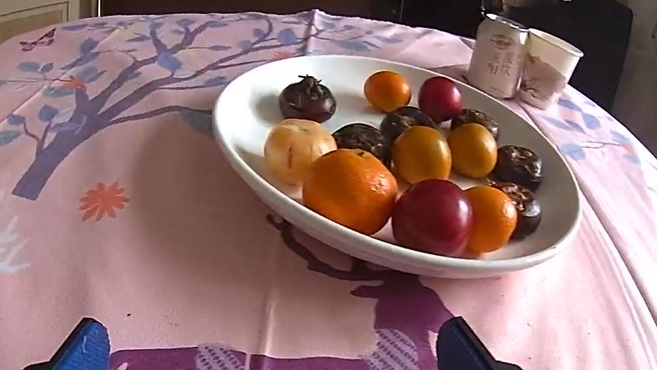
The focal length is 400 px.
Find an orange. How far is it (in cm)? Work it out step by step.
Position in the image: (348, 185)
Opposite edges: (310, 166), (392, 207)
Size in pixels = sqrt((392 - 310)^2 + (207 - 166)^2) = 92 px
Actual size: about 4.3 cm
Distance = focal length * actual size / size in pixels = 400 * 4.3 / 92 = 18.7 cm
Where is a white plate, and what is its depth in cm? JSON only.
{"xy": [245, 109], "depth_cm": 27.7}
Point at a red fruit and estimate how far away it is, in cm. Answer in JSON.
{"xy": [431, 215], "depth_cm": 16.6}
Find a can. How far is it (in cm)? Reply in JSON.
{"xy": [497, 64], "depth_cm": 37.9}
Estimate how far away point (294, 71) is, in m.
0.324
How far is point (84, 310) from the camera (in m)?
0.168
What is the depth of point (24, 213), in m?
0.213
